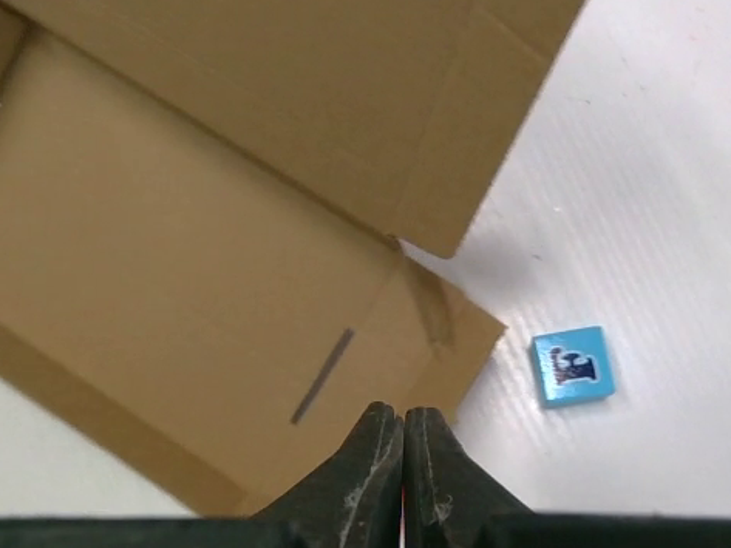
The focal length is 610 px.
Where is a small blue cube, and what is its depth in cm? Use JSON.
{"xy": [574, 366], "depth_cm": 24.8}
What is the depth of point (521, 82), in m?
0.16
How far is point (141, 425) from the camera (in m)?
0.28
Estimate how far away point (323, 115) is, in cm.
20.9
